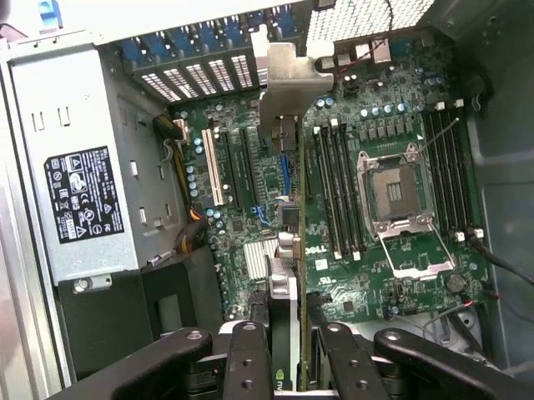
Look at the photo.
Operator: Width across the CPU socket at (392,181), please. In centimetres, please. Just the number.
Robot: 8
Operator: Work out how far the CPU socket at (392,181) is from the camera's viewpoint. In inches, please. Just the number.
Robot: 15
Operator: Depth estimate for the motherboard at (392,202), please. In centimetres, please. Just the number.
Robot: 38
